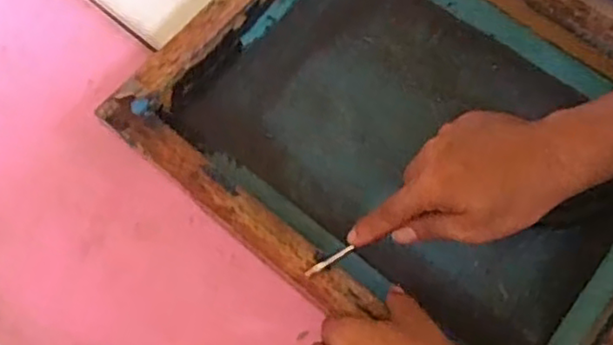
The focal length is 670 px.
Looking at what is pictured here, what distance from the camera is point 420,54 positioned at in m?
0.612

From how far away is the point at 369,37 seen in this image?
0.615 meters

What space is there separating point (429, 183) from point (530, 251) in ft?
0.536

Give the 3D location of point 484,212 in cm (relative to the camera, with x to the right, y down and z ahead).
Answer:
(11.9, 2.7, 44.5)

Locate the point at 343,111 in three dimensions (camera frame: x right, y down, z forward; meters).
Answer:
(0.034, -0.054, 0.599)

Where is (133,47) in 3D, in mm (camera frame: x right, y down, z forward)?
(-159, -115, 622)

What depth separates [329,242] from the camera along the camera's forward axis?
1.786 feet

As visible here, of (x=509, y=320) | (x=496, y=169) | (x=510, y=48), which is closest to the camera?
(x=496, y=169)

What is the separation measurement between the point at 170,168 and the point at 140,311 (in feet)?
0.384

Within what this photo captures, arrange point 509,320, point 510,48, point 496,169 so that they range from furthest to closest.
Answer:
point 510,48, point 509,320, point 496,169

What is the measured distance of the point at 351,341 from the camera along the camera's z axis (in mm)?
441

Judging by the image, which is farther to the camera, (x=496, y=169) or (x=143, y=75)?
(x=143, y=75)

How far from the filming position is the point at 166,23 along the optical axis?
0.629m

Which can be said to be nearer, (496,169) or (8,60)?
(496,169)

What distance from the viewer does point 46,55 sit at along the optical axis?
61.6cm

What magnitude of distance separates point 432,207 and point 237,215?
16.4 centimetres

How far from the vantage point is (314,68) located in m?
0.606

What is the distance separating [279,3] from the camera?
2.041ft

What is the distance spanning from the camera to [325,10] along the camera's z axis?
0.621 m

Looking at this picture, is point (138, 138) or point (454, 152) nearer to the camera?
point (454, 152)

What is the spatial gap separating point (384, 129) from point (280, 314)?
18.4 cm

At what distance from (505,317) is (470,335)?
33mm

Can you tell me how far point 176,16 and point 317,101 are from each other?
0.514 feet
